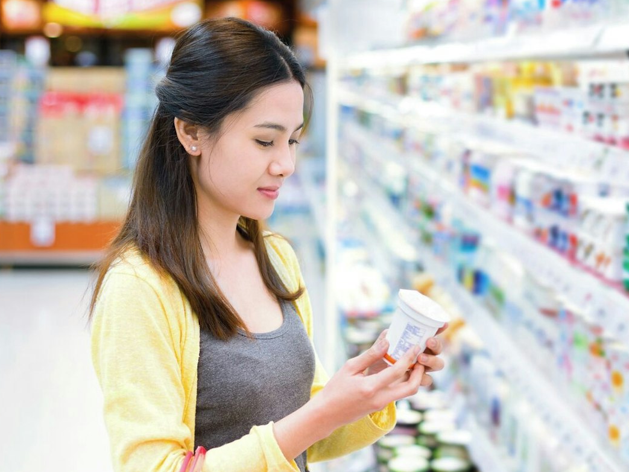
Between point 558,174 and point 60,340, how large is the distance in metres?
4.54

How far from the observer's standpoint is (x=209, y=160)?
142 cm

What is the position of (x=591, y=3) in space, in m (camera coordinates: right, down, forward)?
(0.58, -0.49, 1.98)

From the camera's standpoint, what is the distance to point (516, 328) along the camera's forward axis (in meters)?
2.65

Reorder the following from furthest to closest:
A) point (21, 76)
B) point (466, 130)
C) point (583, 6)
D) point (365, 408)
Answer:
point (21, 76) → point (466, 130) → point (583, 6) → point (365, 408)

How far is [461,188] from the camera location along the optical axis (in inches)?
130

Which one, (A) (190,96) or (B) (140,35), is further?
(B) (140,35)

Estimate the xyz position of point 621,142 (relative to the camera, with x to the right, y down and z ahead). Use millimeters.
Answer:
(608, -186, 1846)

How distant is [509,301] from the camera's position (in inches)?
110

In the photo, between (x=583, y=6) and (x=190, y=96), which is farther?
(x=583, y=6)

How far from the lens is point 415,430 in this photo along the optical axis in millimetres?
3371

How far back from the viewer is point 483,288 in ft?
10.2

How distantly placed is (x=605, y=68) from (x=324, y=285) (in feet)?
18.6

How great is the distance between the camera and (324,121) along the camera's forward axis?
986 centimetres

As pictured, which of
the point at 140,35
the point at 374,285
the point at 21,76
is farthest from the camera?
the point at 140,35

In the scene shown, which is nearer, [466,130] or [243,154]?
[243,154]

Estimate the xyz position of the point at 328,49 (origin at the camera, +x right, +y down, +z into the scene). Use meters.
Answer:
(0.08, -1.05, 5.35)

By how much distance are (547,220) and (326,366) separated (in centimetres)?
273

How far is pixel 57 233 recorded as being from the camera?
856cm

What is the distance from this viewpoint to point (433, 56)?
339cm

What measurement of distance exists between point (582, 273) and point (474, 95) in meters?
1.35

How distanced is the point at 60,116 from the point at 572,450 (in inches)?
307

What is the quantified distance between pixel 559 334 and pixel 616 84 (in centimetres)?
68
